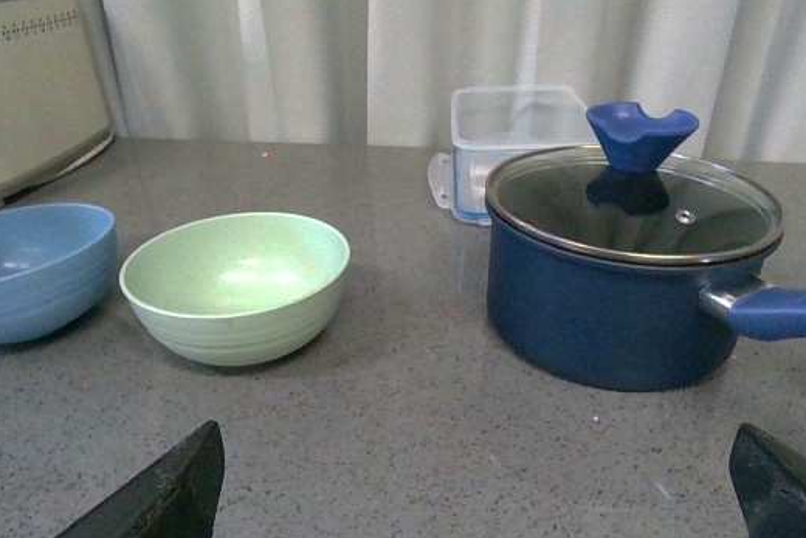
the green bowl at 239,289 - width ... 124 mm
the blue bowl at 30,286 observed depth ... 343 mm
